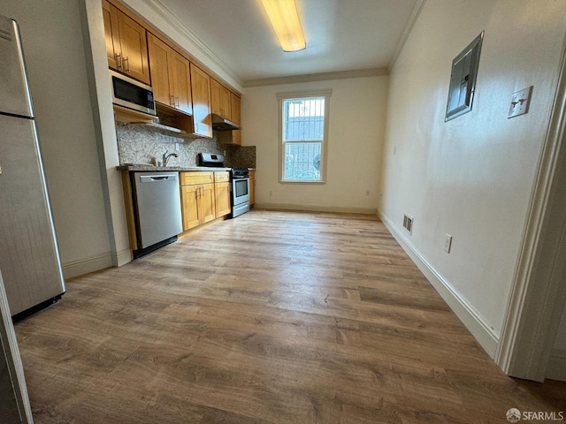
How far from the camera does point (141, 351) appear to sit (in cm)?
108

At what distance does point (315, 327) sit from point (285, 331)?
176 mm

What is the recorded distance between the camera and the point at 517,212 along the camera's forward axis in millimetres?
964

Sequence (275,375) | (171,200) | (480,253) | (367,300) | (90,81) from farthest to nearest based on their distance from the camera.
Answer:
(171,200)
(90,81)
(367,300)
(480,253)
(275,375)

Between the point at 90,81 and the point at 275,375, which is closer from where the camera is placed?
the point at 275,375

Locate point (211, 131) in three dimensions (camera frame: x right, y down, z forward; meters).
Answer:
(-1.24, -1.41, 3.83)

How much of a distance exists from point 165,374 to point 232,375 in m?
0.29

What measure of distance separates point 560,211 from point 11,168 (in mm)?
2616

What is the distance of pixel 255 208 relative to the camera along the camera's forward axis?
5.00m

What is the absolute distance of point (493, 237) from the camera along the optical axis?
3.64ft

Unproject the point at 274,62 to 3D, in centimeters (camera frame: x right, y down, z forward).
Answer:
(-14, -258, 379)

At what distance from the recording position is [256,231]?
3.14 metres

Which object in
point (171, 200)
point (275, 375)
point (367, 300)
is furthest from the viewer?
point (171, 200)

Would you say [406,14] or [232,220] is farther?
[232,220]

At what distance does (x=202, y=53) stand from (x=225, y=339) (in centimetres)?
391

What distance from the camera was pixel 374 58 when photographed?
368cm

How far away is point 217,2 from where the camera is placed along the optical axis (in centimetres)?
239

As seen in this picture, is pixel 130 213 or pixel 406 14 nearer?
pixel 130 213

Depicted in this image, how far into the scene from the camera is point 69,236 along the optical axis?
1.79 meters

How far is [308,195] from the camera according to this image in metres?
4.78

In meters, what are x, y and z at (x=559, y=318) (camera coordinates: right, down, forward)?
(1.11, 0.43, 0.89)

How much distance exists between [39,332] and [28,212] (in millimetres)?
698

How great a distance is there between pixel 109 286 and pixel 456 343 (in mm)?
2293
